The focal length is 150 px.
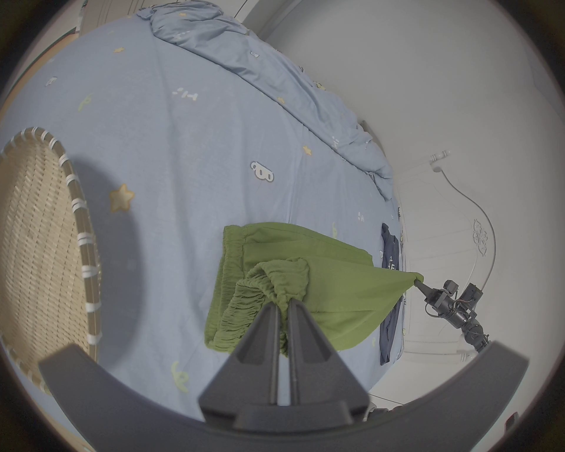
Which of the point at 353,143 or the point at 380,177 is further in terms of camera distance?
the point at 380,177

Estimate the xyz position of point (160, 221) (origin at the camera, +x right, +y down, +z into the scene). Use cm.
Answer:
(-15.3, -0.6, 16.0)

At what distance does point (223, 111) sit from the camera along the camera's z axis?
0.250 meters

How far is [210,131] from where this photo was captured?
226mm

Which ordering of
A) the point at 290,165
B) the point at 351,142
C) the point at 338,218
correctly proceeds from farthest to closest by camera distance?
the point at 351,142 > the point at 338,218 > the point at 290,165

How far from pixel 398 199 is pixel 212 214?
1.353 metres

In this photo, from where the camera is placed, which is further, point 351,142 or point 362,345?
point 351,142

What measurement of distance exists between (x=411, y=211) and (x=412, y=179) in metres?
0.284

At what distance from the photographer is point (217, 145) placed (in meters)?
0.231

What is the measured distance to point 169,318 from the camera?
13.9cm

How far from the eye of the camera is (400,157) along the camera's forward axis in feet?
3.663

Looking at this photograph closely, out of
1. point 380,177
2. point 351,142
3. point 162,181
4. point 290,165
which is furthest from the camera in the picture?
point 380,177

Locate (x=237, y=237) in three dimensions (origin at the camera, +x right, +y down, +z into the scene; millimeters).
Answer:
(-61, 15, 206)

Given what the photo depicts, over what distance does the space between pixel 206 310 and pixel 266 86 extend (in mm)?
542

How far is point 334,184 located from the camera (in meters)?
0.442

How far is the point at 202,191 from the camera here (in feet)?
0.663

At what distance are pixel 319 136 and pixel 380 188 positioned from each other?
0.529 m

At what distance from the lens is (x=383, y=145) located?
1.347m

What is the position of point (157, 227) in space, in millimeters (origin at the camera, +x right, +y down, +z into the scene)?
(-155, 2, 156)

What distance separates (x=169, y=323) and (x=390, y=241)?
2.652 ft

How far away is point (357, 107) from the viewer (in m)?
1.093

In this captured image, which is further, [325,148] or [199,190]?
[325,148]

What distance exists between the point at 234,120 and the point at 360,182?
0.545 m
